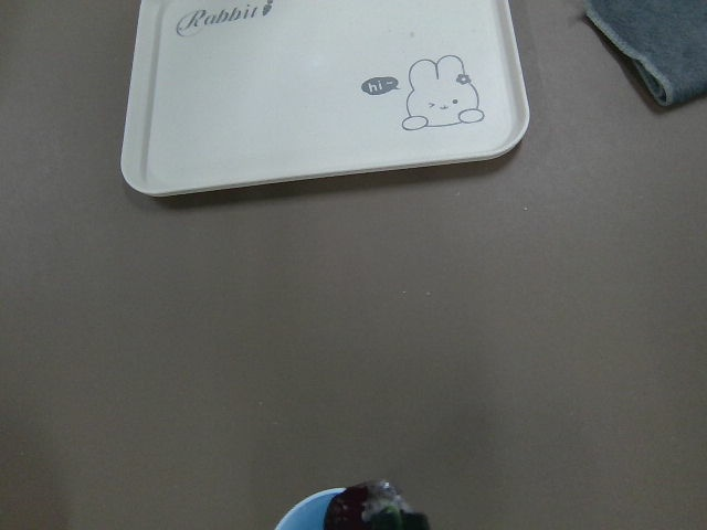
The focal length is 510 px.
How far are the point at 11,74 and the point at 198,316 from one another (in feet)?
1.014

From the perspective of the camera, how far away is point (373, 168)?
0.362 meters

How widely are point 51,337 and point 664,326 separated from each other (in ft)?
1.353

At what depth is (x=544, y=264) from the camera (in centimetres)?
33.4

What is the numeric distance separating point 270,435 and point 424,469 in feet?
0.322

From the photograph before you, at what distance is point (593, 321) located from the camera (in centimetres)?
31.7

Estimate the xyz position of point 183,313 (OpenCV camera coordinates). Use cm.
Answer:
(-12.0, 3.5, 36.0)

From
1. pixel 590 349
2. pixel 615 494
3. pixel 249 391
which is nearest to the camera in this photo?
pixel 615 494

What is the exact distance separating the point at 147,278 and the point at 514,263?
259 millimetres

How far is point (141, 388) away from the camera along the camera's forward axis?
0.346 m

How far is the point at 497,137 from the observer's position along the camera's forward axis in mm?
366

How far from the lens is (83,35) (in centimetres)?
46.4

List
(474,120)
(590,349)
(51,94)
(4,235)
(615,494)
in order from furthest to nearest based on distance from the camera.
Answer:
(51,94) > (4,235) > (474,120) > (590,349) > (615,494)

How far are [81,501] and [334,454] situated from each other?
168mm

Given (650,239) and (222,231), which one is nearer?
(650,239)

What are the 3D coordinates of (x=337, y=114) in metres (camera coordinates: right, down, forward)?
(-0.013, -0.115, 0.393)

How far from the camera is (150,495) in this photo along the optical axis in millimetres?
322

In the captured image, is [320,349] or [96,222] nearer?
[320,349]

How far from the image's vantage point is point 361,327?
0.338 m

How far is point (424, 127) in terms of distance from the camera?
0.378m

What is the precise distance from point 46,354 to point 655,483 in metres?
0.401

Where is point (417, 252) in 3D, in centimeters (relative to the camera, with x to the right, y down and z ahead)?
(4.2, -0.8, 34.9)

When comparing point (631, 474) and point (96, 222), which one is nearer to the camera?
point (631, 474)
